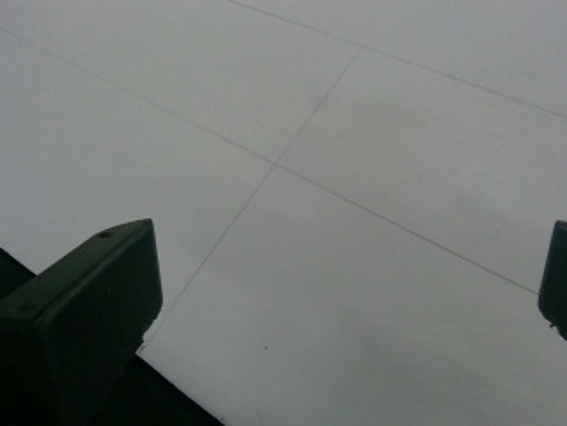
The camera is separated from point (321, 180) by 194 mm.
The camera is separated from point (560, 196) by 167 mm.
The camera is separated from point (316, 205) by 189 mm.
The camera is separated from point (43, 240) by 210 mm.
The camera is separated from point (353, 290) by 168 mm.
